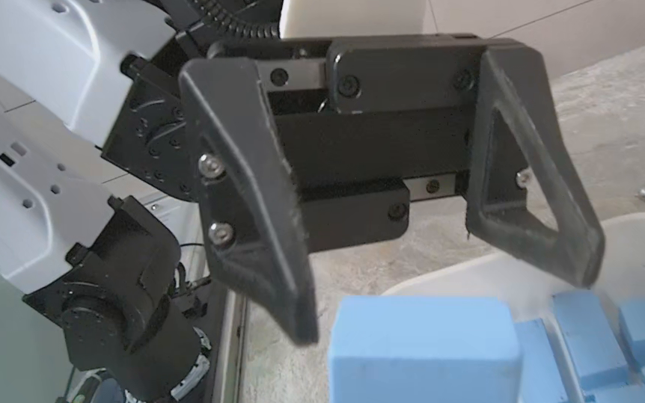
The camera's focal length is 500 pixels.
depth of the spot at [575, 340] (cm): 30.3
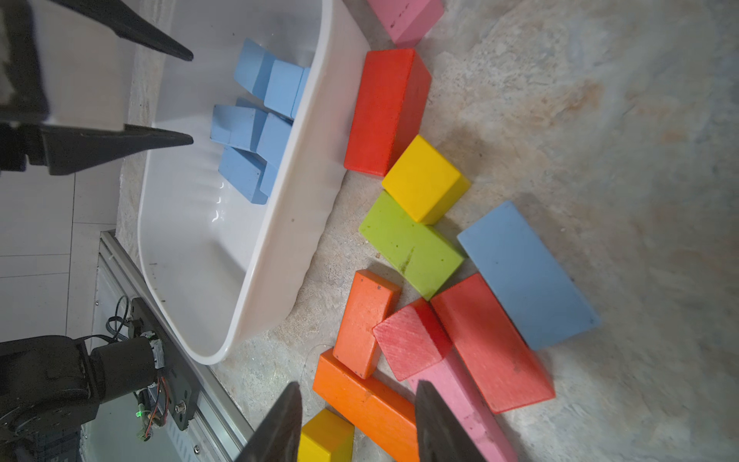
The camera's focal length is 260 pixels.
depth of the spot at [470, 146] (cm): 14.5
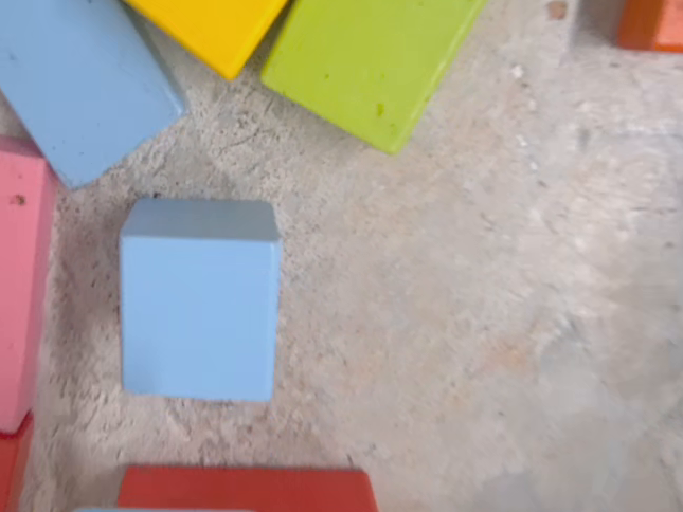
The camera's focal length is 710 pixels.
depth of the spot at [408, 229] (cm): 15.5
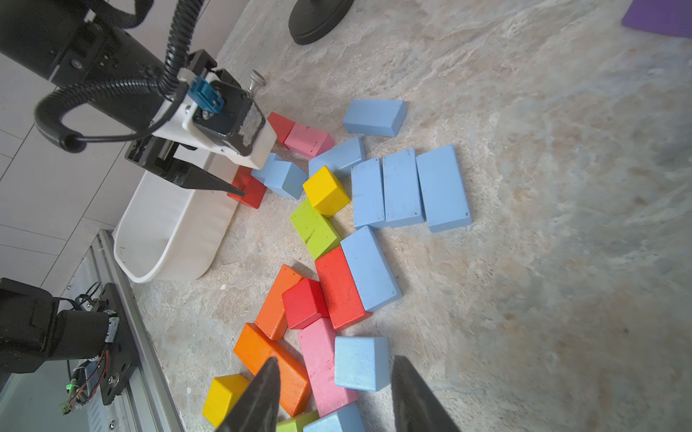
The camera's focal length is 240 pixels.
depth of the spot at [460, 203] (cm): 17.7
